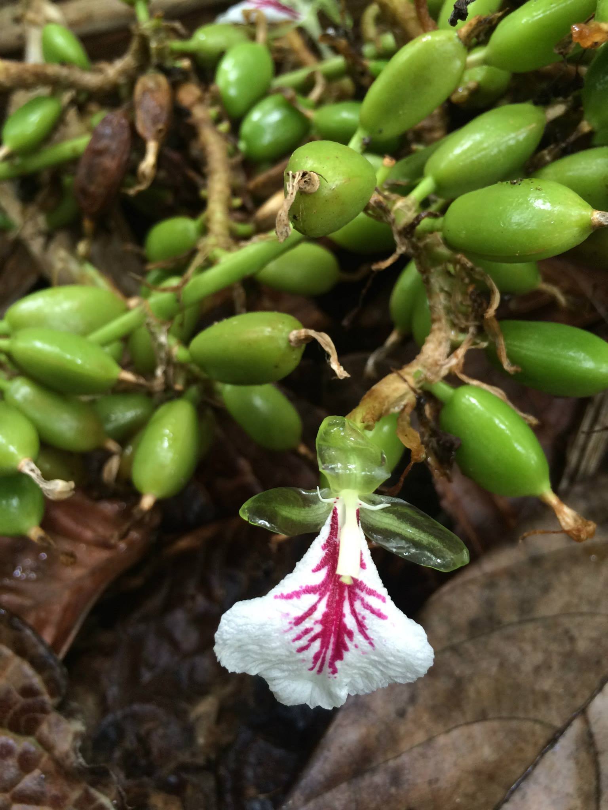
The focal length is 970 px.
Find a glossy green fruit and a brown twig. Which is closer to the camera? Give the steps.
Glossy green fruit: at (517, 221), depth: about 8.8 cm
Brown twig: at (214, 165), depth: about 12.4 cm
Depths: 8.8 < 12.4
Closer to the camera: glossy green fruit
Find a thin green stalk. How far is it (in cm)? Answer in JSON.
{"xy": [197, 287], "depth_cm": 10.8}
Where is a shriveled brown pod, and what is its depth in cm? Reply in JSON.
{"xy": [103, 166], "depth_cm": 12.4}
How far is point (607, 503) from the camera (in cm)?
11.2
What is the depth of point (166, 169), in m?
0.132
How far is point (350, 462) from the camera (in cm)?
8.6
